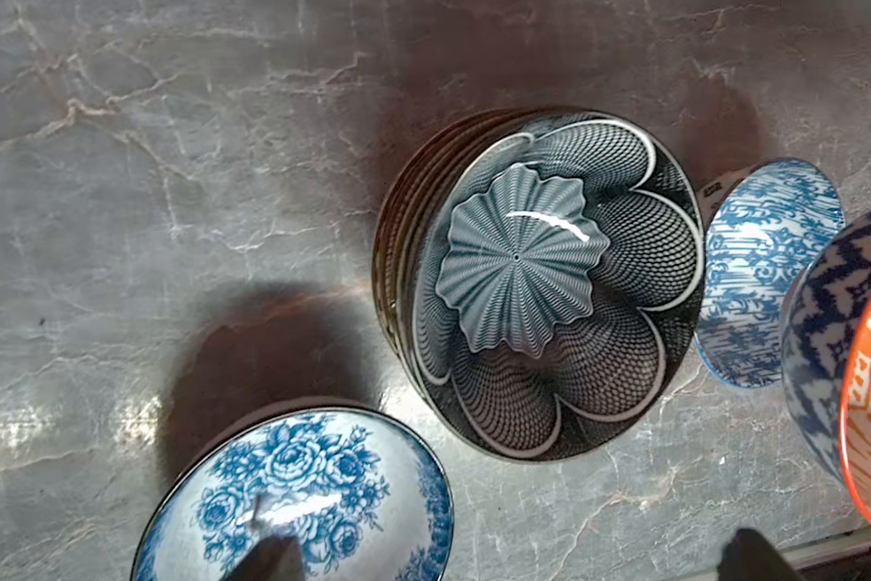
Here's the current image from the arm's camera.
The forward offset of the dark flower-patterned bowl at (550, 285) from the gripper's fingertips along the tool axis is 148 millimeters.
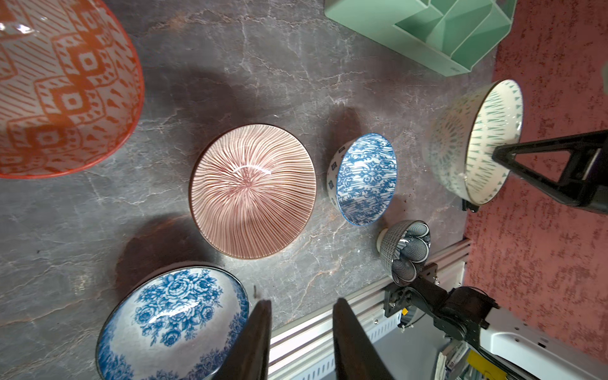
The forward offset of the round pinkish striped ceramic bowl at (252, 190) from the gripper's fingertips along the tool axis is 144 millimeters.
